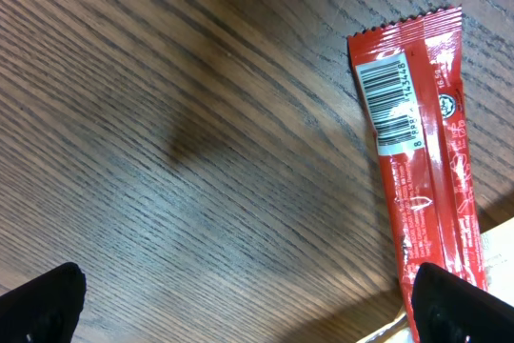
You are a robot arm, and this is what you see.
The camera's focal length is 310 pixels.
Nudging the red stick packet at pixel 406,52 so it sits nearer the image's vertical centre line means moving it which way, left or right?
left
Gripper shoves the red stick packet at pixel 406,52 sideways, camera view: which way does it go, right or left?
right
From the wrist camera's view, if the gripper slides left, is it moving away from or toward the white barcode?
away from
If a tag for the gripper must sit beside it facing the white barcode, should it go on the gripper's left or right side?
right
